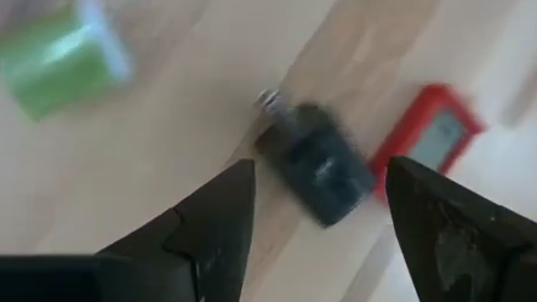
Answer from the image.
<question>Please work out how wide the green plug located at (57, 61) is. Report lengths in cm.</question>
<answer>3.4 cm</answer>
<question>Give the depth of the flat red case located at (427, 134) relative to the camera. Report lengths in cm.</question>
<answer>19.0 cm</answer>
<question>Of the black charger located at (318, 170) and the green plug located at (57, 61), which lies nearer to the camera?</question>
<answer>The green plug</answer>
